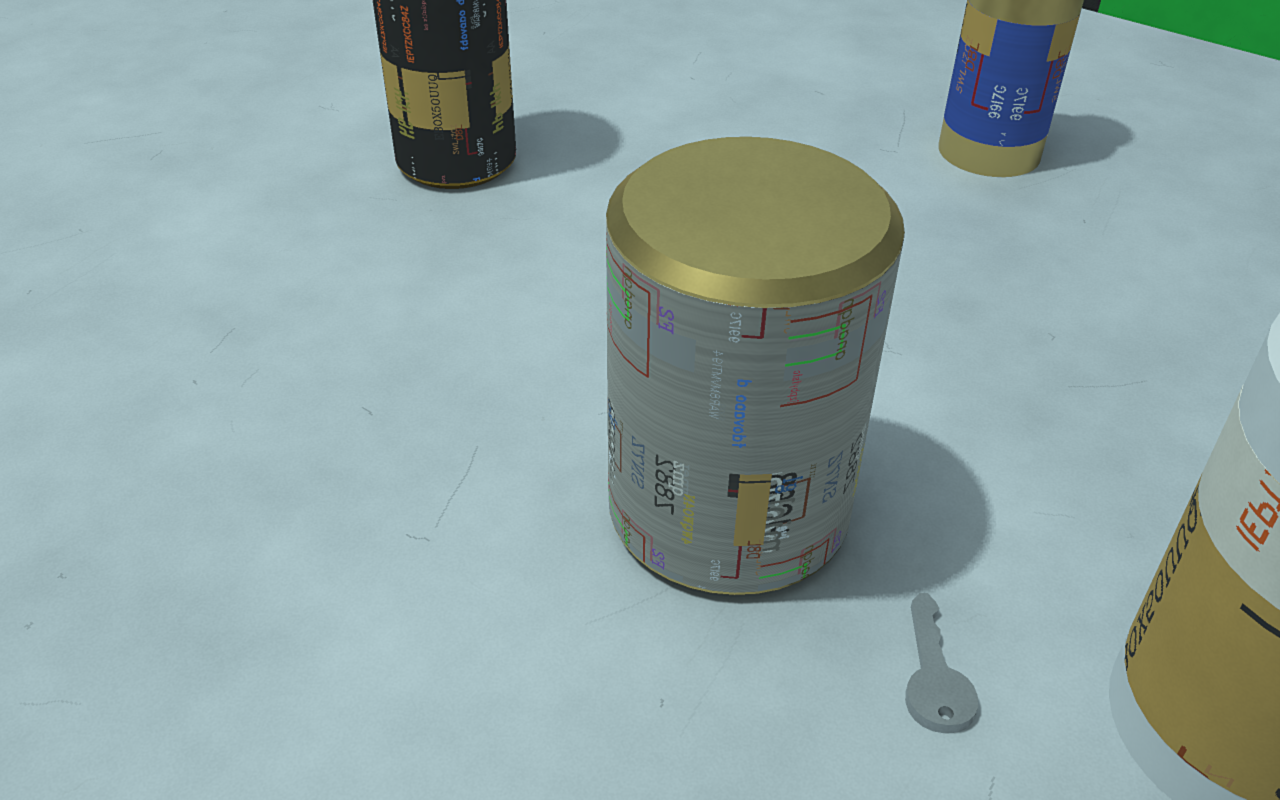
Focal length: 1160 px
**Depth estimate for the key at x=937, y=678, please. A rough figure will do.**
309 mm.

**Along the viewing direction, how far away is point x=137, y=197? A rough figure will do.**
492 mm.

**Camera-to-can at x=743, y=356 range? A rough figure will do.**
272 mm.

